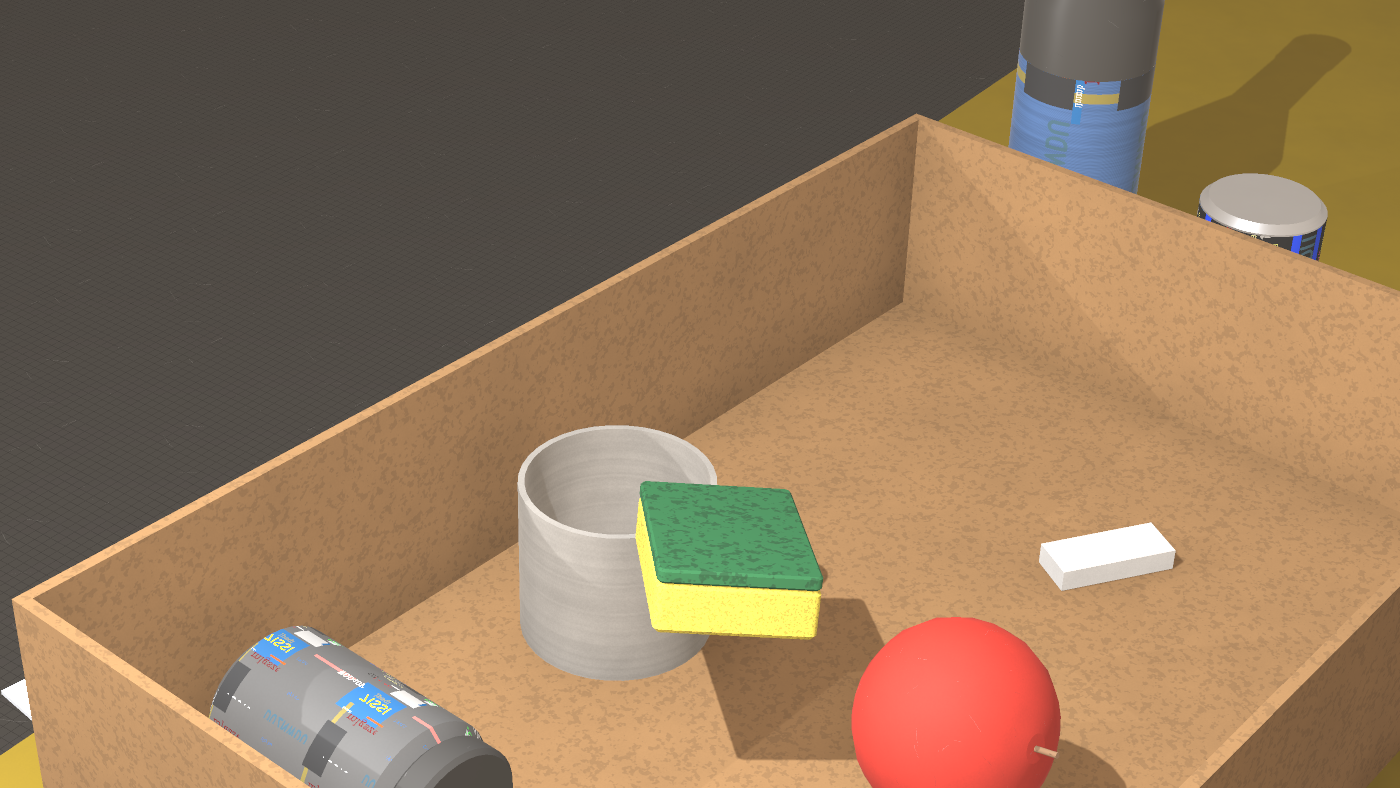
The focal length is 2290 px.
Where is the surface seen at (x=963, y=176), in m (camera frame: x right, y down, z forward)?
(0.146, -0.121, 1.267)

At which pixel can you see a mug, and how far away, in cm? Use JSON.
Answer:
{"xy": [597, 572], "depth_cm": 100.5}

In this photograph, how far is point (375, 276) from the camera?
109.76 inches

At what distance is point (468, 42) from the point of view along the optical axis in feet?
11.103

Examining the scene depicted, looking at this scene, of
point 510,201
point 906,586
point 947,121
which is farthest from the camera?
point 510,201

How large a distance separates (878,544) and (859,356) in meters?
0.178

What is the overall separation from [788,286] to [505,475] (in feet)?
0.714

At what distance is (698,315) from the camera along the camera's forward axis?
1174 mm

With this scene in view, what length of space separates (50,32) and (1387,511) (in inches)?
103.64

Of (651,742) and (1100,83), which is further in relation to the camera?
(1100,83)

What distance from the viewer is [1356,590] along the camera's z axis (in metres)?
1.110

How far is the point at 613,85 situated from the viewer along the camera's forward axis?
3.271 meters

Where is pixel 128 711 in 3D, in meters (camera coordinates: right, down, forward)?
(-0.215, 0.119, 0.859)

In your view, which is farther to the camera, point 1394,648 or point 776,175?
point 776,175

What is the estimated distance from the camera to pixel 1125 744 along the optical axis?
1.010 meters

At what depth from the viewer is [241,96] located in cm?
320.7

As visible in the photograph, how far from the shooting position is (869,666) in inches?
35.76

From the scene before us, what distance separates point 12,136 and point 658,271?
2.169m
